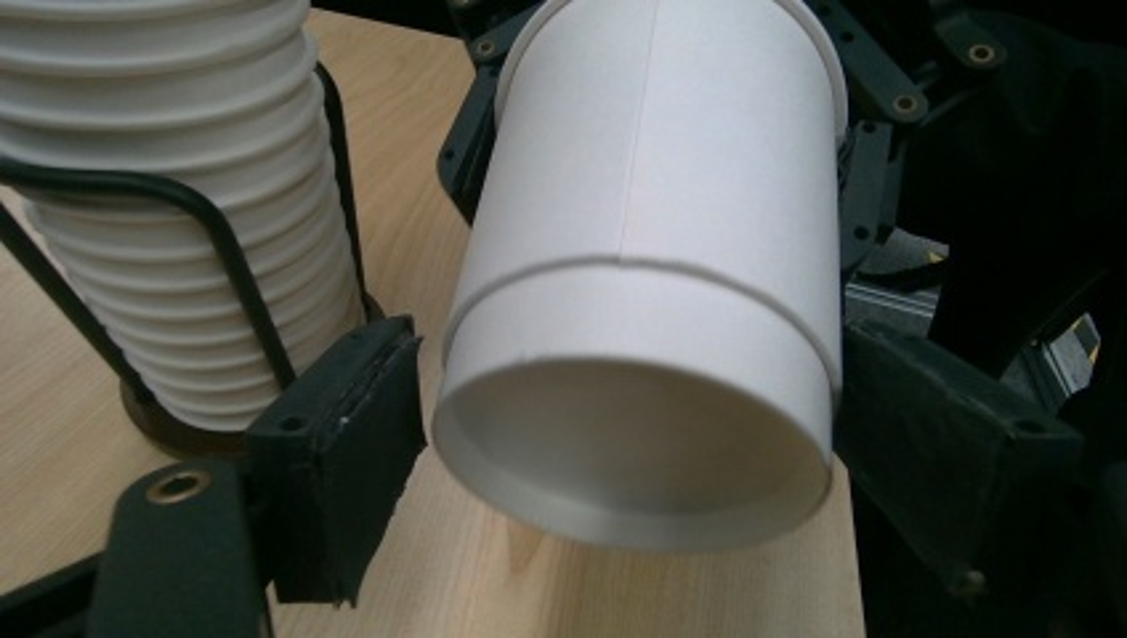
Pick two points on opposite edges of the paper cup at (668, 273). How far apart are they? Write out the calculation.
Physical size ≈ 5.2 cm
Endpoints: (464, 269), (838, 277)
Size in the image = √((838 - 464)² + (277 - 269)²) = 374 px
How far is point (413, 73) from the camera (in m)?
0.478
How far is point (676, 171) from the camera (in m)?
0.073
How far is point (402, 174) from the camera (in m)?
0.376
